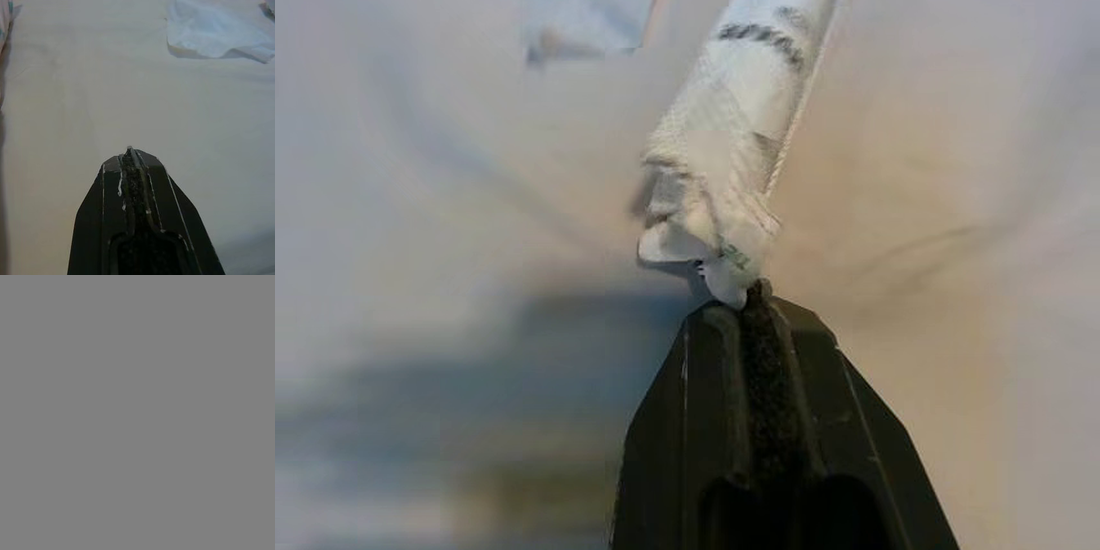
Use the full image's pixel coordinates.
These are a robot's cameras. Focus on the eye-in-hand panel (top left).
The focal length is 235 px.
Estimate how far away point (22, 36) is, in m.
0.456
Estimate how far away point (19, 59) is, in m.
0.399
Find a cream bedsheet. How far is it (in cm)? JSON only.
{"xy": [92, 102], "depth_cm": 28.3}
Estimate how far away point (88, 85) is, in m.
0.305
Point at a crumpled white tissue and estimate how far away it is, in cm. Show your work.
Pixel: (215, 29)
Endpoints: (168, 27), (266, 34)
Size in the image = √((266 - 168)² + (34 - 27)²) = 98 px
True size ≈ 12.0 cm
Depth = focal length · true size / size in the image = 235 · 12.0 / 98 = 28.8 cm
